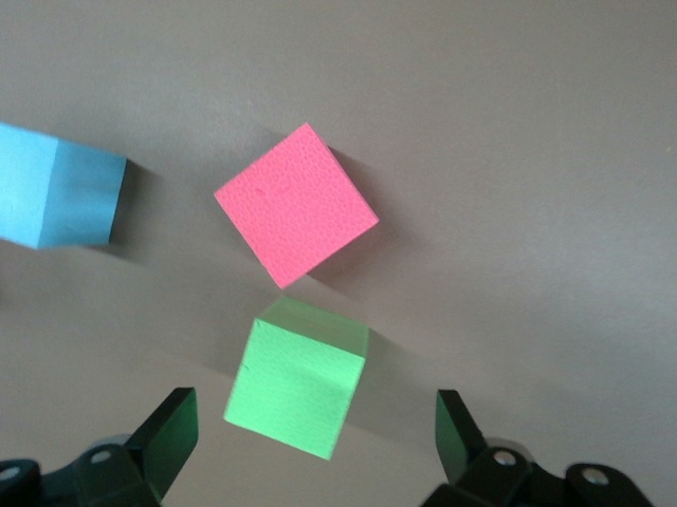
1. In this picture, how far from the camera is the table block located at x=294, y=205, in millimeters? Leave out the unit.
202
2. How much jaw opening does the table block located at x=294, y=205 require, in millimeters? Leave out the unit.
60
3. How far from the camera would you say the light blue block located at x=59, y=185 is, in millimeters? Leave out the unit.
226
